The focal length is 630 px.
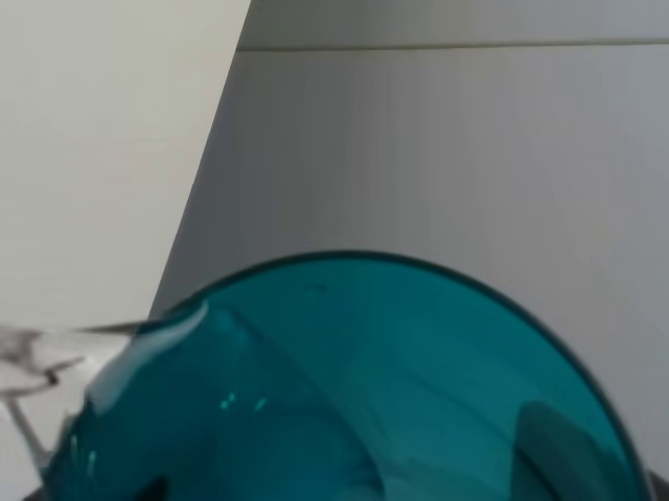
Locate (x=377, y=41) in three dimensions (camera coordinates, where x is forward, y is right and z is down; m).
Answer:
(0.446, 0.029, -0.147)

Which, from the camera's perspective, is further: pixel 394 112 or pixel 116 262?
pixel 394 112

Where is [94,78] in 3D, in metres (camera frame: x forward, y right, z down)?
(0.244, -0.092, -0.066)

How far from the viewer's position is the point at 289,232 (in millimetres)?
428

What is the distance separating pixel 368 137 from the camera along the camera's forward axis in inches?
16.79

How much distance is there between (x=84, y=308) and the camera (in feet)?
0.85

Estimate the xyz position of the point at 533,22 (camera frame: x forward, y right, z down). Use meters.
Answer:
(0.428, 0.131, -0.153)

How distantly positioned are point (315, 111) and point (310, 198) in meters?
0.06

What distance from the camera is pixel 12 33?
8.32 inches

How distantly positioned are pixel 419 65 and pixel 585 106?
10.9cm

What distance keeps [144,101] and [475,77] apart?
0.753 feet

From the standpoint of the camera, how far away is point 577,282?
0.37 metres

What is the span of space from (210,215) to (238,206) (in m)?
0.02

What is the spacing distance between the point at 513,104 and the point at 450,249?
3.96 inches

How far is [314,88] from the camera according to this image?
1.463ft

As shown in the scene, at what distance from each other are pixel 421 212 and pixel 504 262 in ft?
0.20

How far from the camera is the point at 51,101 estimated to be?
9.00 inches

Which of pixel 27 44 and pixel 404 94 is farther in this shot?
pixel 404 94

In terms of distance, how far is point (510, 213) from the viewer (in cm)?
38.7

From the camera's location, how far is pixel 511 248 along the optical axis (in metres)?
0.38

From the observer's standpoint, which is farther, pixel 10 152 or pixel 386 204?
pixel 386 204
